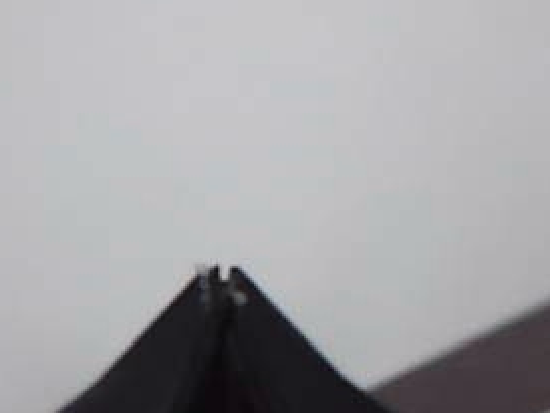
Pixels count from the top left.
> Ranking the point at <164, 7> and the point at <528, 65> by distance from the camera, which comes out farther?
The point at <528, 65>.
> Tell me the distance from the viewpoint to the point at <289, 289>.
Around 34.3 inches.
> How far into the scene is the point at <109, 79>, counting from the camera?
Around 30.8 inches.
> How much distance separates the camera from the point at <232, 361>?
Around 4.3 inches.
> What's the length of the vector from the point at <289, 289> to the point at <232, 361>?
Around 30.2 inches.
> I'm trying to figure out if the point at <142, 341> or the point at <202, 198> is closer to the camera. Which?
The point at <142, 341>.
